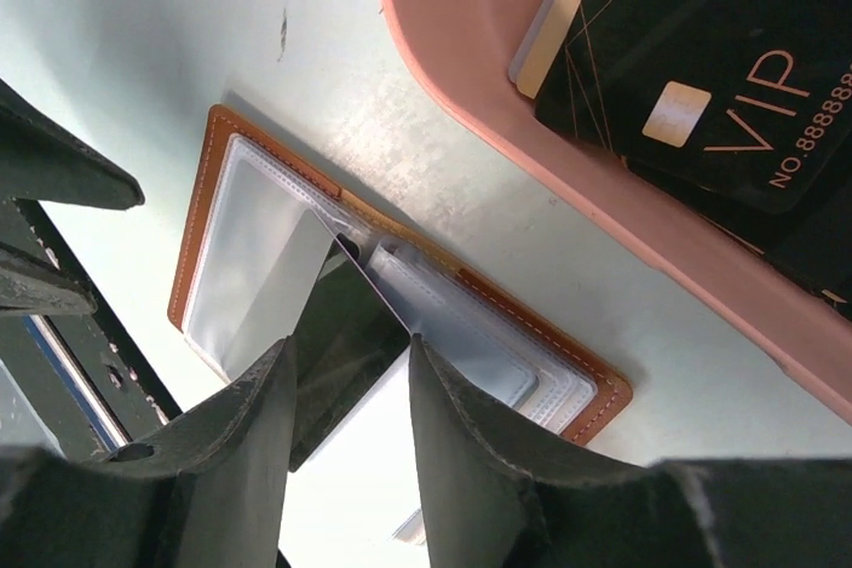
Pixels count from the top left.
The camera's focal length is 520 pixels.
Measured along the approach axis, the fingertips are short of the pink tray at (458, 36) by 3 cm.
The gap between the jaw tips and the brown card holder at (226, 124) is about 9 cm.
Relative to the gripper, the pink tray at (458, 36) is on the right.
